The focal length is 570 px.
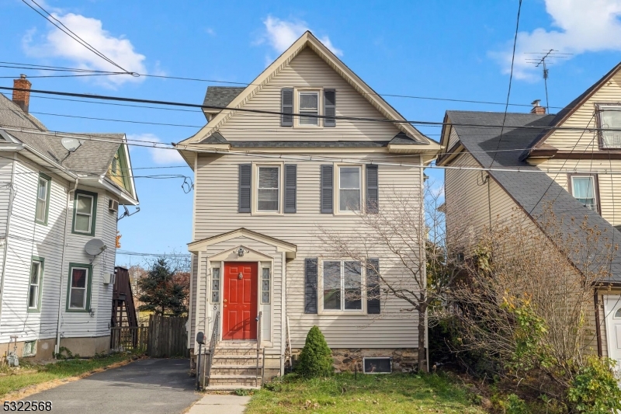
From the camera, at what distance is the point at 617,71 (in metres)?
18.1

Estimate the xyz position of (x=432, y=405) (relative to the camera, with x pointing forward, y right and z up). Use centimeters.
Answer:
(1099, 236, -382)

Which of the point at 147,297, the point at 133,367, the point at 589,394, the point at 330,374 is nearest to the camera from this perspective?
the point at 589,394

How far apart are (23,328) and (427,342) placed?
11.4 metres

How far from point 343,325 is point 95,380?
6.36 meters

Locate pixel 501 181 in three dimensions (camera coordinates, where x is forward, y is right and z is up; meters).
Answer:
(17.03, 5.70, 0.77)

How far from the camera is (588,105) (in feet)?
60.0

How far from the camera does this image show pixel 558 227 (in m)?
13.2

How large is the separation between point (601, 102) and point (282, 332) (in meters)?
12.7

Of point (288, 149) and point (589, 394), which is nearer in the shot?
point (589, 394)

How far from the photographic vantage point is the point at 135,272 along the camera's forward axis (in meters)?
54.8

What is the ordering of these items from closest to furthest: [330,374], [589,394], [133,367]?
[589,394] < [330,374] < [133,367]

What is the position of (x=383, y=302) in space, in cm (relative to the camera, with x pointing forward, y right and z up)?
(1524, 196, -256)

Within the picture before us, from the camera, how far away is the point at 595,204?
17.8 m

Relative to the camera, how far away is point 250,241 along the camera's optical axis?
14.5 metres

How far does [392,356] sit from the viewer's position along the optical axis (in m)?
15.0

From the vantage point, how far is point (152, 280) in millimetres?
25578

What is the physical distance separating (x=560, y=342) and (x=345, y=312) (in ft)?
20.6

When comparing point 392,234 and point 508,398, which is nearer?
point 508,398

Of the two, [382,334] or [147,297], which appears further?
[147,297]

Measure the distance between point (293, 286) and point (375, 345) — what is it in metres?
2.66

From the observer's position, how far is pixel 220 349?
13.8 metres

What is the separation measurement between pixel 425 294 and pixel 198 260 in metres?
5.81
